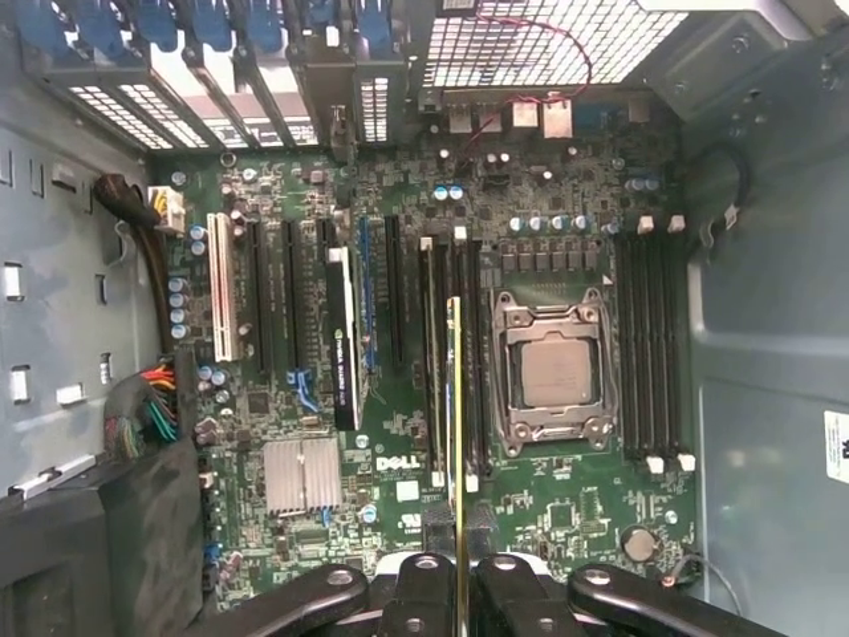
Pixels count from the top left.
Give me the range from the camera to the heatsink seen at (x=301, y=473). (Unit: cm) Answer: Approximately 31.2 centimetres
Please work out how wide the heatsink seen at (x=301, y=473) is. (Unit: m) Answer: Approximately 0.044 metres
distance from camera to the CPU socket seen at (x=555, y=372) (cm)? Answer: Approximately 32.3 centimetres
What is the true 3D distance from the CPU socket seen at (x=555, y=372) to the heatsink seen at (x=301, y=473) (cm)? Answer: Approximately 16.5 centimetres
